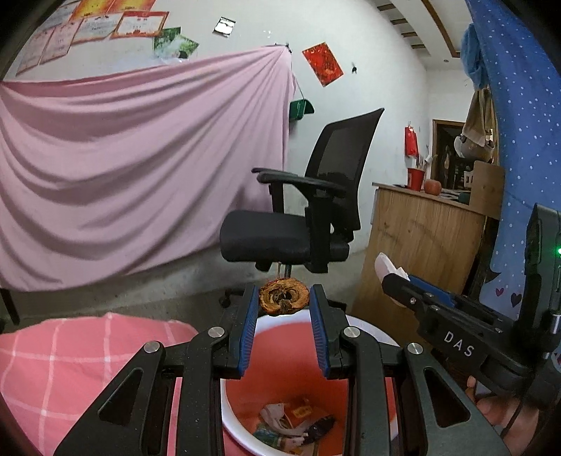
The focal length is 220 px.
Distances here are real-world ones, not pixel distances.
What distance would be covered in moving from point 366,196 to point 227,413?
1991 mm

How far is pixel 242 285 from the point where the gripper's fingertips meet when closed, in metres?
1.247

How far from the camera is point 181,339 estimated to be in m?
0.275

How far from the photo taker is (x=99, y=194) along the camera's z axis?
2.165 feet

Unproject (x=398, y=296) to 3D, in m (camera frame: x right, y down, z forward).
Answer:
(0.089, 0.045, 0.142)

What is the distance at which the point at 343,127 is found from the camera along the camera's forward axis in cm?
81.4

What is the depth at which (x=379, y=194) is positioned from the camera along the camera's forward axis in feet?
2.227

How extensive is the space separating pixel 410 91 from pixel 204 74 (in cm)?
275.3

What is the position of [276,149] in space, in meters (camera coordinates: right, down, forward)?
(-0.027, -0.477, 1.111)

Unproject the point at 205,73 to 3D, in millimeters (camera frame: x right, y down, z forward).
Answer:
(-373, -799, 778)

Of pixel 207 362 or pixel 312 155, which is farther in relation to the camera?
pixel 312 155

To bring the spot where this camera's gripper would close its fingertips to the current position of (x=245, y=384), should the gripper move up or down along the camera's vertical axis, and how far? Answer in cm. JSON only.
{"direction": "down", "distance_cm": 20.7}

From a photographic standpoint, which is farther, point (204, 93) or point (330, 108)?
point (330, 108)

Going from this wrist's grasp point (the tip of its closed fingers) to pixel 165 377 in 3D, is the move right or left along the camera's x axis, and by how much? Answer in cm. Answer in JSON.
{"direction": "left", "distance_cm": 4.4}

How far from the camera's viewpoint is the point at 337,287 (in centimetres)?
135.0

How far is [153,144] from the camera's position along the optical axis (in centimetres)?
75.8

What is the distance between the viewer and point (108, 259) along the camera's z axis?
739 millimetres

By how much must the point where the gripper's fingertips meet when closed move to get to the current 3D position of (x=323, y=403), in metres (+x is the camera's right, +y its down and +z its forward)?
(0.093, 0.340, 0.243)

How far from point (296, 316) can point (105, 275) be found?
2.974 feet

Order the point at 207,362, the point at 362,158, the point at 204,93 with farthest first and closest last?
1. the point at 204,93
2. the point at 362,158
3. the point at 207,362

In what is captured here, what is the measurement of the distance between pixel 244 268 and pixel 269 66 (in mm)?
1231

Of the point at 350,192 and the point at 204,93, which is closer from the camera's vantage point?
the point at 350,192

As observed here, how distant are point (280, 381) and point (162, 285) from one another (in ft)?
2.976

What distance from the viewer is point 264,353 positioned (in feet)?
1.064

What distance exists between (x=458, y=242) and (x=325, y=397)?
0.548 meters

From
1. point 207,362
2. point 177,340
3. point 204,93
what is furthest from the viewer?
point 204,93

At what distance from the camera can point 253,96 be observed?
96.2 cm
